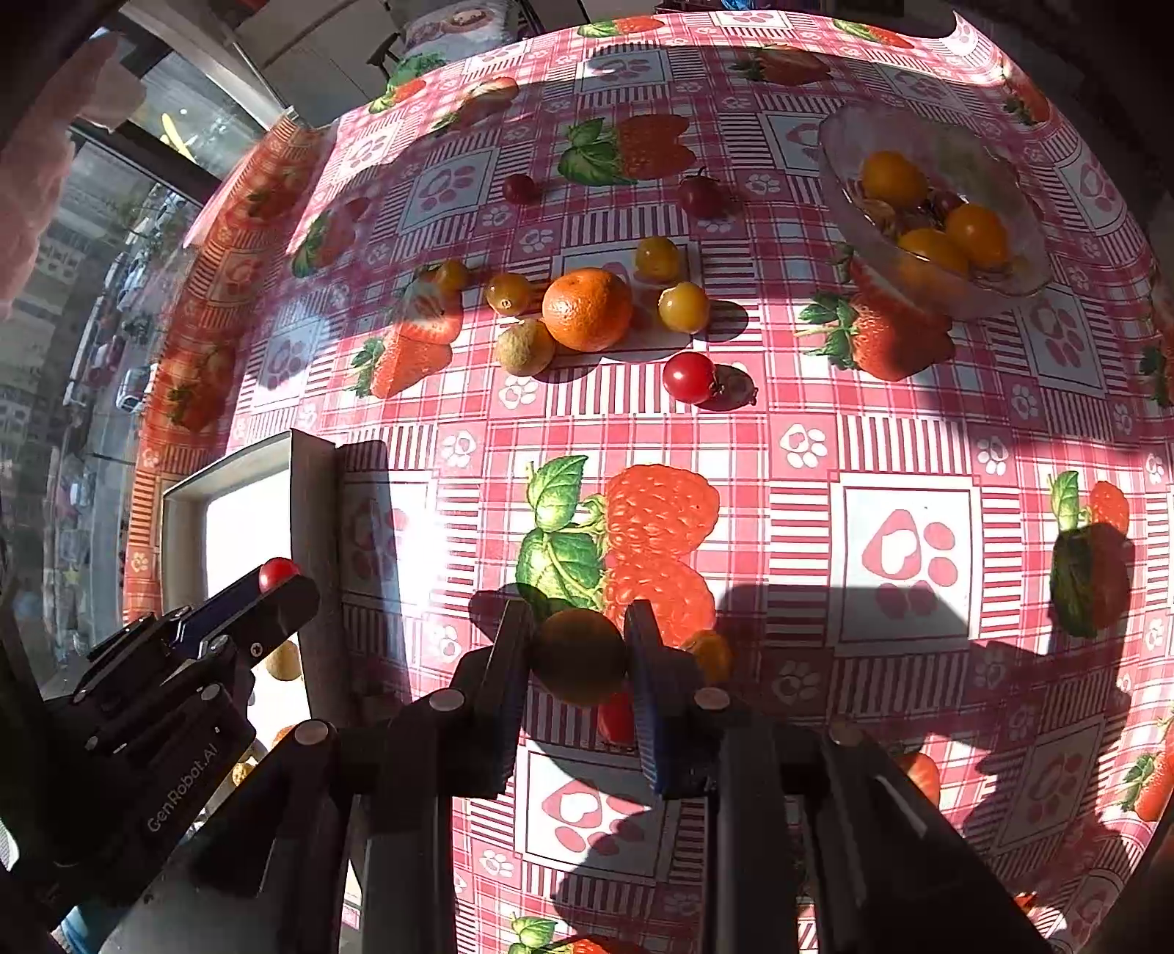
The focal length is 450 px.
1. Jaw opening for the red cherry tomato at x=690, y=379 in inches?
0.8
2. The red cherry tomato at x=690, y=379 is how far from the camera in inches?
6.6
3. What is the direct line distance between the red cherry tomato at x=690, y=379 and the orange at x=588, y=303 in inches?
2.0
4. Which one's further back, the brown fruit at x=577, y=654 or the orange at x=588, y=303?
orange
